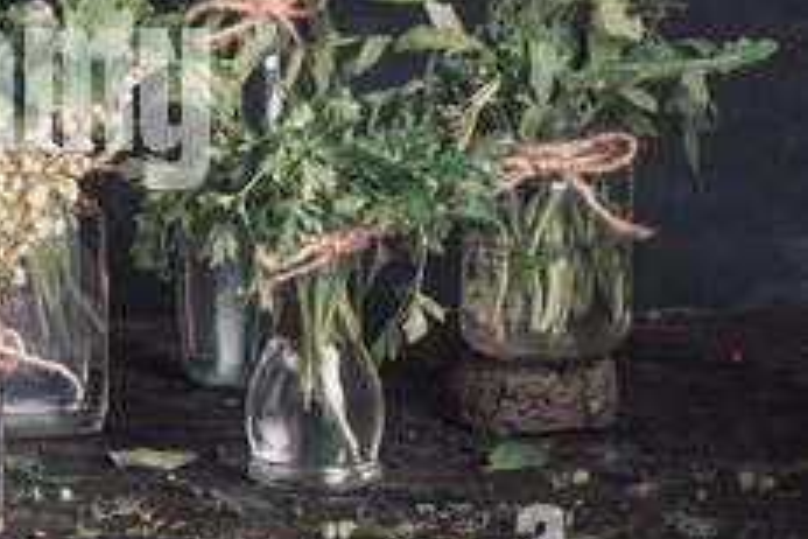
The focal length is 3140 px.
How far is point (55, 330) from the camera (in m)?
2.357
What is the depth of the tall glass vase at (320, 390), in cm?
221.7
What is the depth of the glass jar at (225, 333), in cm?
248.4
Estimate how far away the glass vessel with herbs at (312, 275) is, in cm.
219.7
